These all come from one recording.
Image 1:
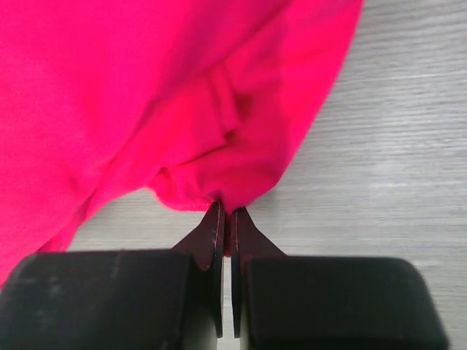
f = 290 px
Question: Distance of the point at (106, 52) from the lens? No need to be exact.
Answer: Depth: 0.12 meters.

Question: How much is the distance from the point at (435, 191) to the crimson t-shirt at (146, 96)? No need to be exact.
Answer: Estimated: 0.15 meters.

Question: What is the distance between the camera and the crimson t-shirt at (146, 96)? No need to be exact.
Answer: 0.12 meters, roughly.

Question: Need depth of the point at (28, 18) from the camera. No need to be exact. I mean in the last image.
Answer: The camera is 0.12 meters from the point at (28, 18).

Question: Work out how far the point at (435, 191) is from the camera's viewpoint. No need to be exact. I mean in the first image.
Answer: Around 0.14 meters.

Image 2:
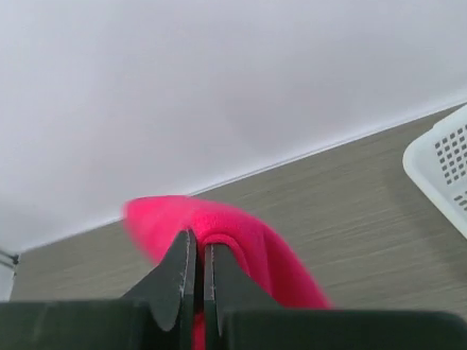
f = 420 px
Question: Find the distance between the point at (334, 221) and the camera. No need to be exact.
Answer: Roughly 0.63 meters.

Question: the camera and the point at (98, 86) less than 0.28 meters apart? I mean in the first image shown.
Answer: yep

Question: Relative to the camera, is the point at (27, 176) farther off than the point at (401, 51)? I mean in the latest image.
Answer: yep

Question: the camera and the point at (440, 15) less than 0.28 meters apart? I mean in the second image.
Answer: nope

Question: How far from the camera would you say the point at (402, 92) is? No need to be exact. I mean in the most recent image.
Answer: Around 0.65 meters.

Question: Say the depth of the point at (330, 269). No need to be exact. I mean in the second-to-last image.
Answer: The depth is 0.03 meters.

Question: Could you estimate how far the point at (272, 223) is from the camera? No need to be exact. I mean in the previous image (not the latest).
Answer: Depth: 0.17 meters.

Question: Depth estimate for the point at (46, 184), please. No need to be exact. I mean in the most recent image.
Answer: Roughly 0.76 meters.

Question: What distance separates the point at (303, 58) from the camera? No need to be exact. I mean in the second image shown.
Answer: 0.58 meters or so.

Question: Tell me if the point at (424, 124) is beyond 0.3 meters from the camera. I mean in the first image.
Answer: nope

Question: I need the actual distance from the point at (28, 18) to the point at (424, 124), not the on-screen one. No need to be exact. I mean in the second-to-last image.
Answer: About 0.18 meters, straight-line.

